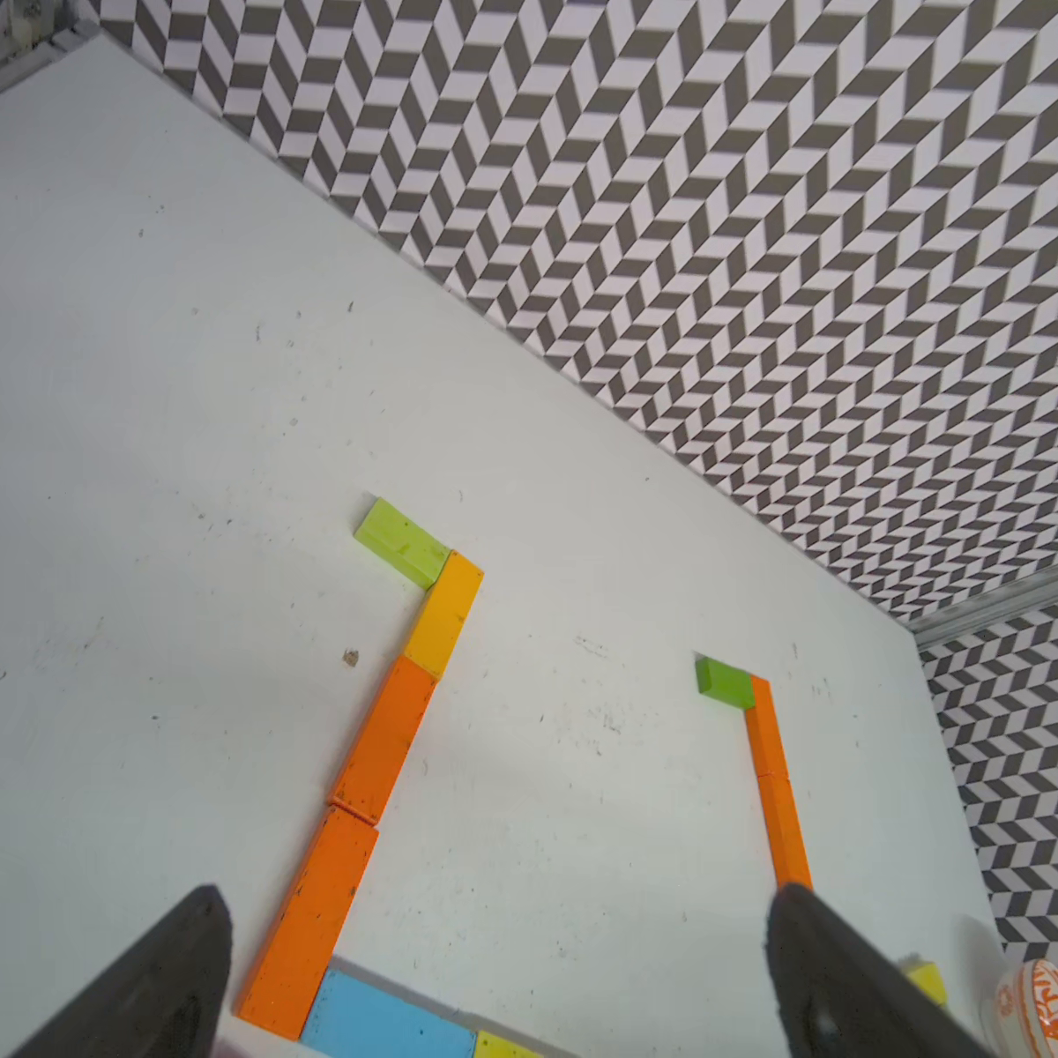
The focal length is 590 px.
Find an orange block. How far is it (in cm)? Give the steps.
Location: (365, 784)
Edges: (352, 813), (419, 666)
Span in pixels = √((419 - 352)² + (813 - 666)²) = 162 px
Actual span ≈ 8.8 cm
Distance from the camera = focal length × actual span / span in pixels = 590 × 8.8 / 162 = 32.0 cm
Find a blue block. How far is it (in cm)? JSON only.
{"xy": [365, 1023], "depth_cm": 27.6}
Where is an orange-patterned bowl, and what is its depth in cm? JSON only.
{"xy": [1035, 1016], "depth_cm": 52.5}
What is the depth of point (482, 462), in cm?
50.4
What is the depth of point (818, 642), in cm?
69.8
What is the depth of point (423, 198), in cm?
54.0
